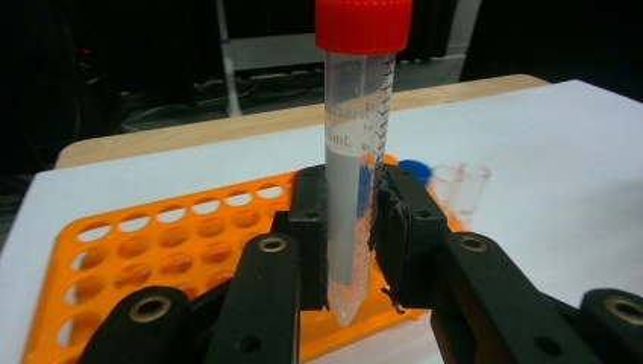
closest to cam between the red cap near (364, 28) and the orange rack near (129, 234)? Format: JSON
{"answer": "red cap"}

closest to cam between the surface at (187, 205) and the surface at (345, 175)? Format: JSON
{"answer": "surface at (345, 175)"}

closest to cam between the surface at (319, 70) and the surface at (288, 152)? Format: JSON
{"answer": "surface at (288, 152)"}

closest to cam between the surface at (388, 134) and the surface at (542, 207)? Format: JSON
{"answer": "surface at (542, 207)"}

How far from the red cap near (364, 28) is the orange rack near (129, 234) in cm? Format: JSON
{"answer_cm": 19.9}

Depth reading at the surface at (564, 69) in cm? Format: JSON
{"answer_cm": 106.2}

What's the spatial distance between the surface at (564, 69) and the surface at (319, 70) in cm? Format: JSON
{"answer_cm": 150.0}

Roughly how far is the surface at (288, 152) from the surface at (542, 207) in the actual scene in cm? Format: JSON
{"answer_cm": 25.8}

